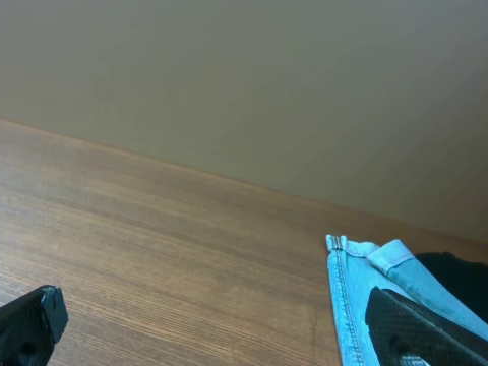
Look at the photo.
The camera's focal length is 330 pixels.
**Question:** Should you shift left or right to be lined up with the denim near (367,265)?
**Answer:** Right

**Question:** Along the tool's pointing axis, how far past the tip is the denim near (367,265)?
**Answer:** About 29.3 centimetres

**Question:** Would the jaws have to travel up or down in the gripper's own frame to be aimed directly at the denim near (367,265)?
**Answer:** Down

